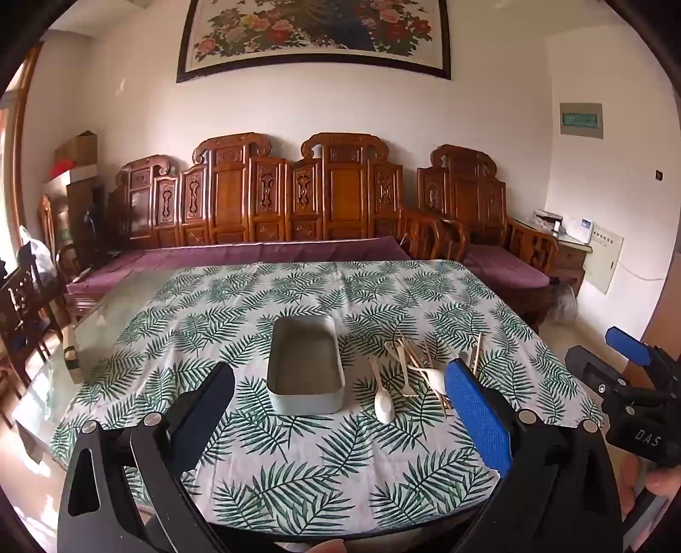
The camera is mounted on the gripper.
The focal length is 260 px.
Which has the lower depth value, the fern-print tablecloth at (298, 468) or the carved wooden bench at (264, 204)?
the fern-print tablecloth
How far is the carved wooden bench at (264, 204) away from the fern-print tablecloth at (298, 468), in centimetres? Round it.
approximately 142 centimetres
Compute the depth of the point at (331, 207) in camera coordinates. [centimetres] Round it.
approximately 147 centimetres
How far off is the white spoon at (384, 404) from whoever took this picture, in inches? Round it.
approximately 15 inches
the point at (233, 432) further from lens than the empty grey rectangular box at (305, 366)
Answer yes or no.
no
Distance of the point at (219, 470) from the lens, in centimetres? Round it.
approximately 27 centimetres
